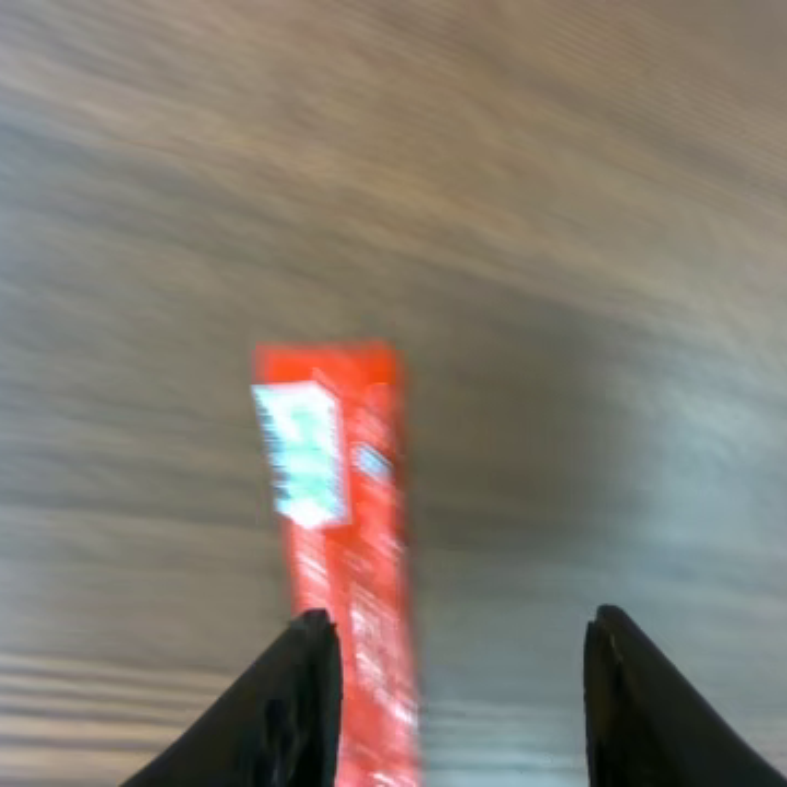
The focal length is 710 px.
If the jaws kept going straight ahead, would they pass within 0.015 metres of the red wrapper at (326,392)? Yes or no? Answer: No.
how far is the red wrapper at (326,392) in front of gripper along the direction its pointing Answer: Approximately 3.7 inches.
